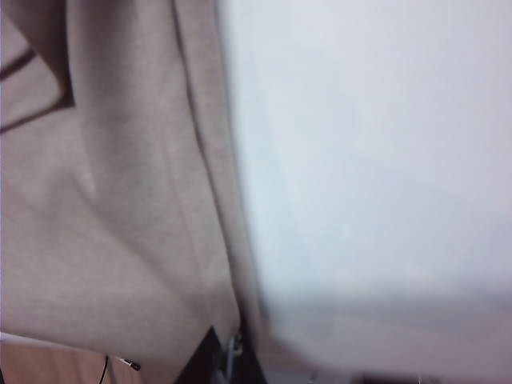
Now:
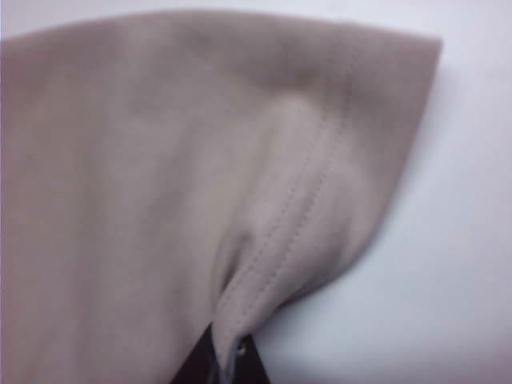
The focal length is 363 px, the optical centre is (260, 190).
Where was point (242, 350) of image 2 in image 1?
on the gripper
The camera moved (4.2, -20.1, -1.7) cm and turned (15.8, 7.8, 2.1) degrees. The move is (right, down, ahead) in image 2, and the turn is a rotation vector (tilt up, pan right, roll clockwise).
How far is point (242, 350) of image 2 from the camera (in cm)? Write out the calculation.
Match in image 1: it moves with the camera, so can't triangulate
Depth ≈ 8.5 cm
